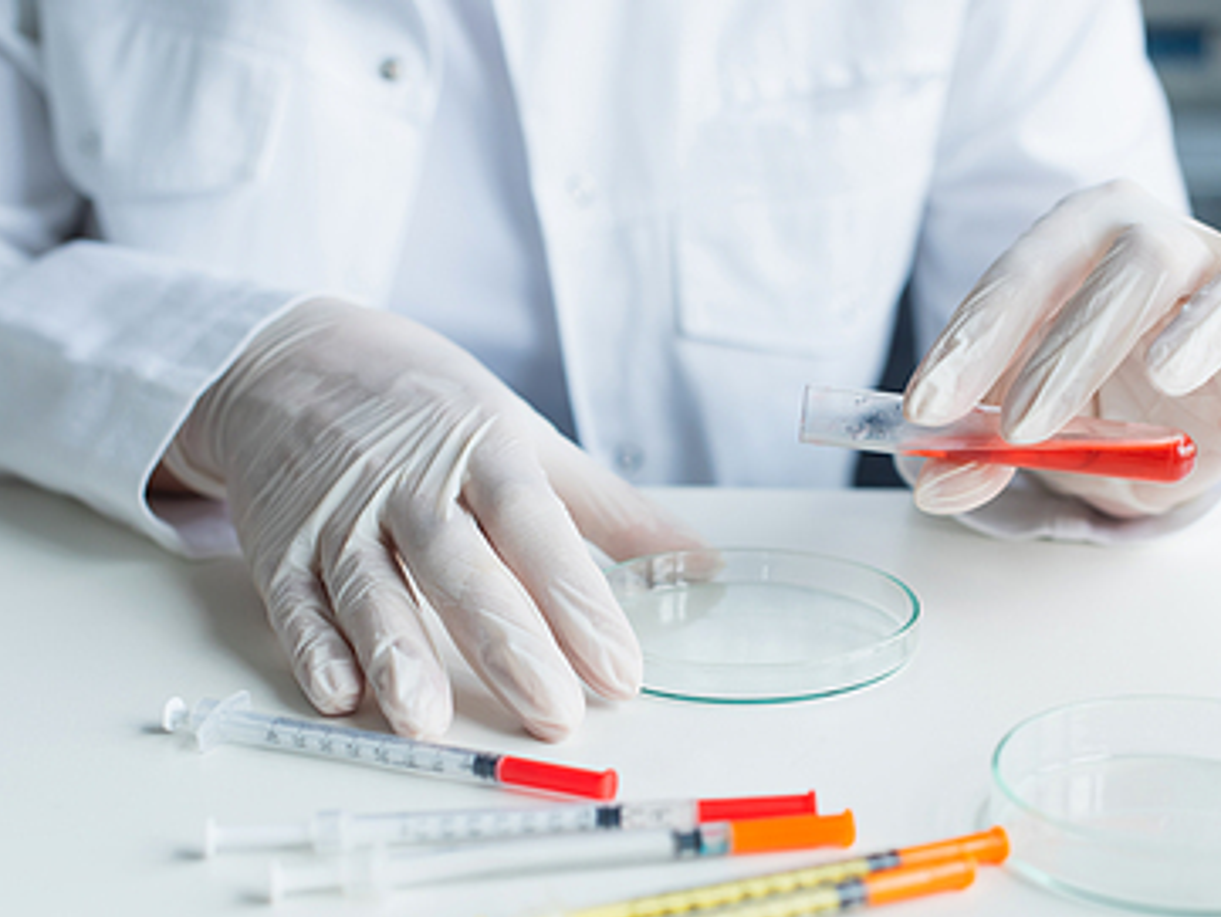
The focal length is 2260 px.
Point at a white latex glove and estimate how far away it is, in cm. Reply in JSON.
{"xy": [424, 516], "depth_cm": 60.4}
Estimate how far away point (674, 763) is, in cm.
54.2
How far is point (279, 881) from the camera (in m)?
0.486
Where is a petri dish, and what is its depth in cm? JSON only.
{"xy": [1185, 803], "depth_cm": 52.1}
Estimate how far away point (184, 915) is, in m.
0.482
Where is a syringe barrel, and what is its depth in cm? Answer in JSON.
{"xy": [502, 823], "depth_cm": 50.6}
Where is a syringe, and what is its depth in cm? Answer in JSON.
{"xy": [485, 827], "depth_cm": 50.6}
